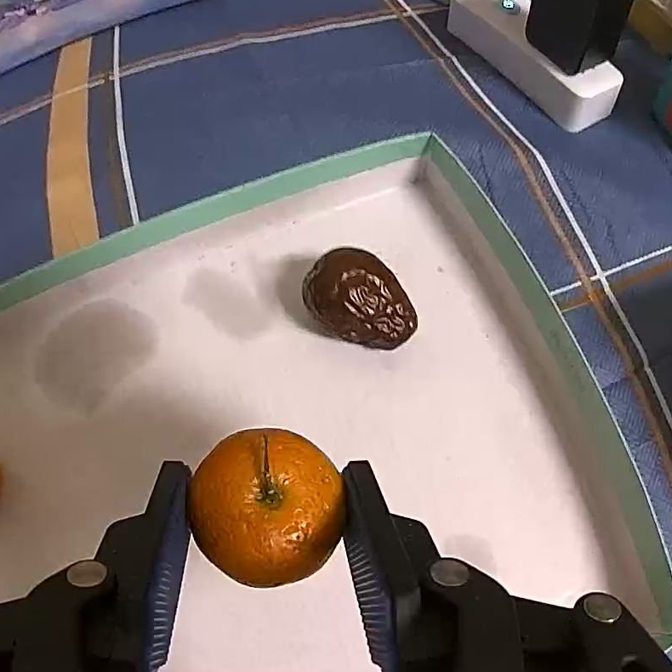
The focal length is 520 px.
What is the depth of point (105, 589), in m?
0.07
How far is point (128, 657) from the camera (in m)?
0.07
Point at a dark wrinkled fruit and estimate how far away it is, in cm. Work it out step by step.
Location: (360, 299)
Opposite edges: (319, 257), (397, 346)
Size in the image = sqrt((397 - 319)**2 + (346 - 257)**2) = 118 px
True size ~ 4.4 cm
Distance from the camera = focal length * true size / size in the image = 520 * 4.4 / 118 = 19.4 cm
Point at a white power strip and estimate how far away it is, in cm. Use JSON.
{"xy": [527, 56], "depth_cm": 22.9}
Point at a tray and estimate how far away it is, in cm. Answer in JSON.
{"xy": [433, 438], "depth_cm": 18.4}
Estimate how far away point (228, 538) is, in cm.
10.1
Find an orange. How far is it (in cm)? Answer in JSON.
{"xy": [266, 505], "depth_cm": 10.3}
